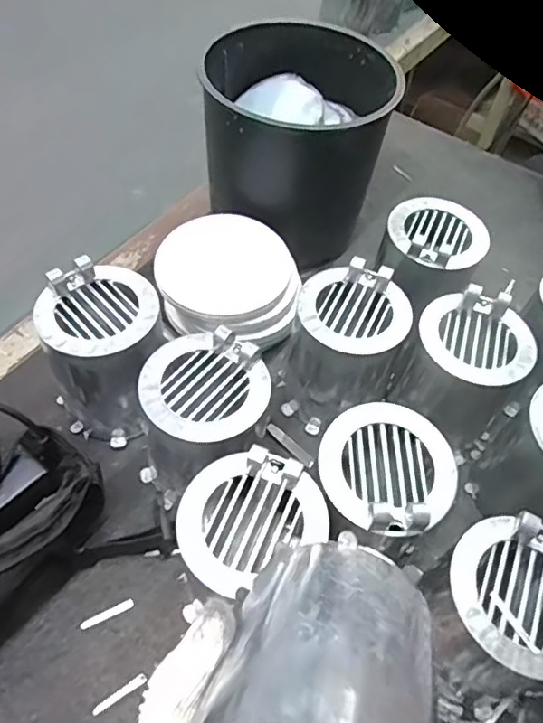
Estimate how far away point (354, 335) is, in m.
0.43
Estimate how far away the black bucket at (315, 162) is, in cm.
57.2
